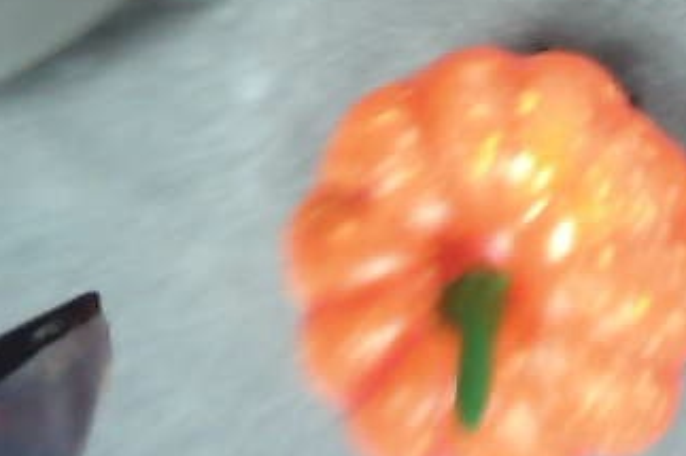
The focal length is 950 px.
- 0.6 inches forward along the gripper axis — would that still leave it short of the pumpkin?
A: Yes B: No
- A: Yes
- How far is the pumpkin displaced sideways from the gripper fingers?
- 0.4 inches right
